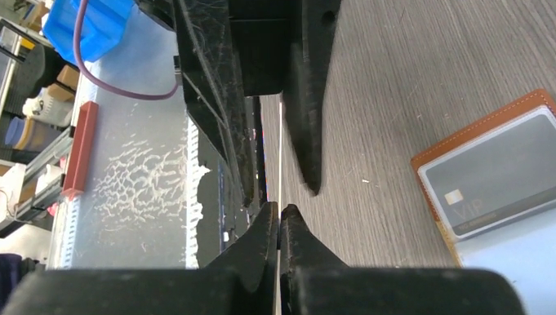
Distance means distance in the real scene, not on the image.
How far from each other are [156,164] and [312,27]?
1.450ft

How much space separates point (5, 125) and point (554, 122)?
14.038ft

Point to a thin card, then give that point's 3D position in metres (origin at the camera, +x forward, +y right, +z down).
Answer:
(279, 152), at (0.392, 0.002, -0.006)

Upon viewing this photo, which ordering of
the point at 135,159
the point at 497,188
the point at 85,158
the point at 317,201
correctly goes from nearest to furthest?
the point at 497,188 → the point at 317,201 → the point at 135,159 → the point at 85,158

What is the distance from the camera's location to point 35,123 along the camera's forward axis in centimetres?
333.6

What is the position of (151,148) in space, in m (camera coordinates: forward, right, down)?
(0.571, -0.203, -0.013)

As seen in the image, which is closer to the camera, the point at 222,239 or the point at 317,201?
the point at 317,201

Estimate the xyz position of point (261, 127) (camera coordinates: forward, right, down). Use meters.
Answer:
(0.423, -0.019, -0.035)

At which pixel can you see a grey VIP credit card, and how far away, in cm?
(503, 175), 23.4 cm

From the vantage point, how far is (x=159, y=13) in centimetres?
44.4

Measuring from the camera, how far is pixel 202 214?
1.445 feet

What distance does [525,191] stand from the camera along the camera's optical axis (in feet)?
0.732

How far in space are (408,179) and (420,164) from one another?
16 millimetres

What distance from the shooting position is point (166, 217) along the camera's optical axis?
489 mm

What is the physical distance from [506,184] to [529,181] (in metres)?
0.013

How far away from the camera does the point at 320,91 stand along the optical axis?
6.51 inches

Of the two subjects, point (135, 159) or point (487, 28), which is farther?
point (135, 159)

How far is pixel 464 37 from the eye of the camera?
293 millimetres

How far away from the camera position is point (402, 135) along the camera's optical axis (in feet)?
0.996
